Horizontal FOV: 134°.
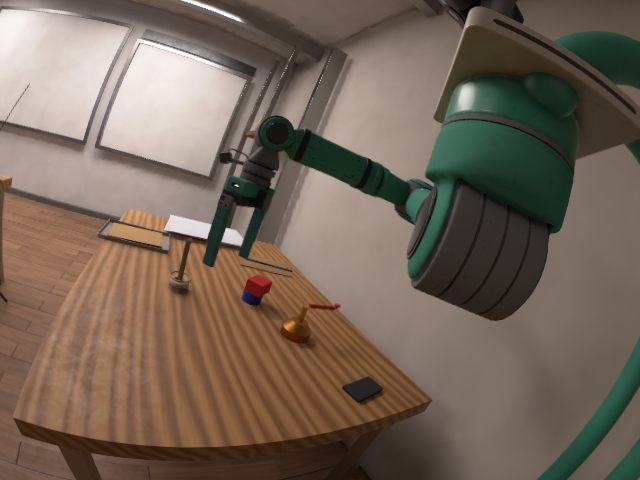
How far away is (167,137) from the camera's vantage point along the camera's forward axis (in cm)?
298.1

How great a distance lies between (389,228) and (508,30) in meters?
1.321

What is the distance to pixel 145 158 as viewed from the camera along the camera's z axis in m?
2.915

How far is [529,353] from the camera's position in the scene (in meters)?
0.695

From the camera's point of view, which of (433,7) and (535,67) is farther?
(433,7)

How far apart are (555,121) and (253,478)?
145.7 centimetres

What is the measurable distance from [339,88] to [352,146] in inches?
32.23

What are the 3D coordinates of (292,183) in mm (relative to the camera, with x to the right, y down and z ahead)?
(-243, -499, 2372)

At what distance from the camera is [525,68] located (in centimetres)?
14.3

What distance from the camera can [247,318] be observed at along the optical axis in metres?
0.913

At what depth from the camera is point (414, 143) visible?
54.43 inches

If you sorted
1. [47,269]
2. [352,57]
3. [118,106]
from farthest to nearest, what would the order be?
[118,106] → [352,57] → [47,269]

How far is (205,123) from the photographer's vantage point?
3159 mm

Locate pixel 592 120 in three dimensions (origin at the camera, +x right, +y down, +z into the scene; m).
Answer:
(0.240, -0.105, 0.137)

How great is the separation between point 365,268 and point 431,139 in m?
0.792

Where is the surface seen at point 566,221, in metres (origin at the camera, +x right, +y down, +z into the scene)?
(0.861, -0.065, 0.679)

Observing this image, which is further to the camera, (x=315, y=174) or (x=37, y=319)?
(x=315, y=174)

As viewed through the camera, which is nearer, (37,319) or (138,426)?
(138,426)

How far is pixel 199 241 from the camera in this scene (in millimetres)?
1482

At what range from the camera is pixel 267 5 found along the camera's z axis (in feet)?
6.918

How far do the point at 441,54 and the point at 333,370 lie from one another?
177.2 cm

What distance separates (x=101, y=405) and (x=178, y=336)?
328 mm

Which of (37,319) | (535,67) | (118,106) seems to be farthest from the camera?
(118,106)
